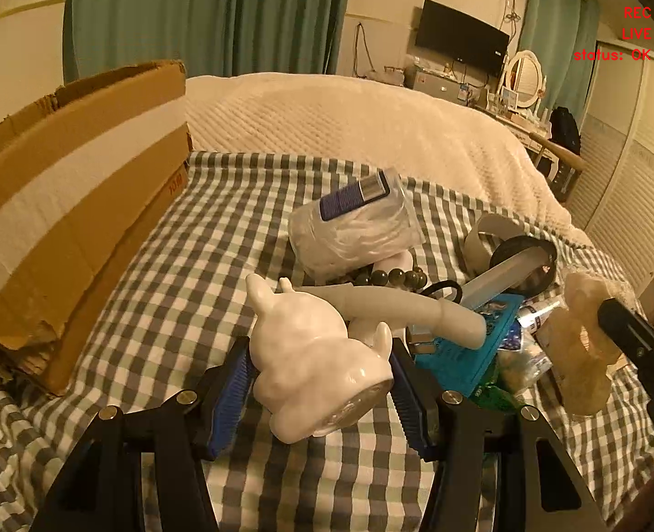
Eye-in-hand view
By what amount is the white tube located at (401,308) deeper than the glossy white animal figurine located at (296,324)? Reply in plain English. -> Close to 0.049 meters.
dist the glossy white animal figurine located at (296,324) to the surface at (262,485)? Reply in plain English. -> 0.083 meters
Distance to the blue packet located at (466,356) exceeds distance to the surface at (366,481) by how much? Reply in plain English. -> That's about 0.037 meters.
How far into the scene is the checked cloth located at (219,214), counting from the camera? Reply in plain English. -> About 0.246 meters.
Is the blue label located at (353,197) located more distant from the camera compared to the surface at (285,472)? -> Yes
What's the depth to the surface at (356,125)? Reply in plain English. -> About 0.359 meters from the camera.
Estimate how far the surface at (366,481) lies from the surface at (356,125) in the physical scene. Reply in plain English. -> 0.394 meters
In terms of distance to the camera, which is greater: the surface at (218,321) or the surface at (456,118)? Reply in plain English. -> The surface at (456,118) is the more distant one.
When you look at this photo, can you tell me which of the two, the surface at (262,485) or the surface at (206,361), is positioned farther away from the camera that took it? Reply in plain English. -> The surface at (206,361), by depth.
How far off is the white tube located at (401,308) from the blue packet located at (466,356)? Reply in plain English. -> My estimate is 0.052 meters.
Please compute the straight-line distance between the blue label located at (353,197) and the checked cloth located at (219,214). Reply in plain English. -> They're about 0.133 meters apart.
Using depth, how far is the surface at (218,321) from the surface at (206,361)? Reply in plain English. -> approx 0.029 meters
